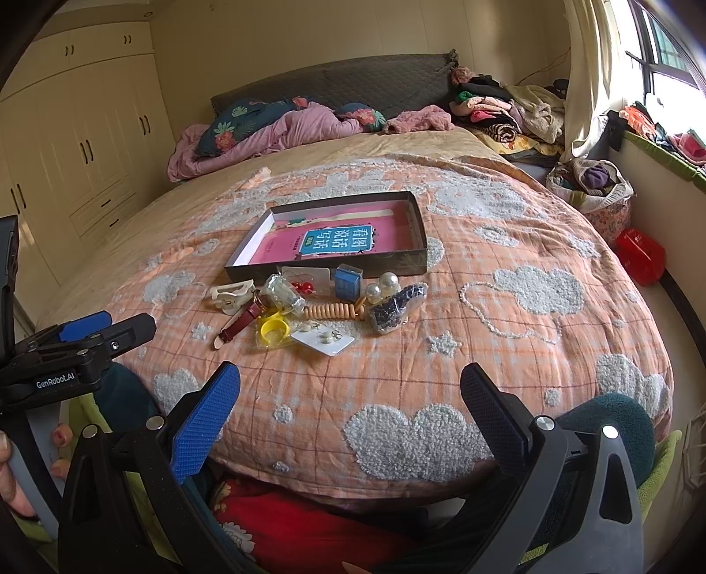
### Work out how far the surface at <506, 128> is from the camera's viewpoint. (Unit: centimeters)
Around 123.6 cm.

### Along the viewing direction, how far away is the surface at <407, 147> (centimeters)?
Estimated at 103.5 cm.

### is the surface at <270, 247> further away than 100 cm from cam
no

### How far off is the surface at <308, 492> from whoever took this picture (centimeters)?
Close to 24.1 cm.

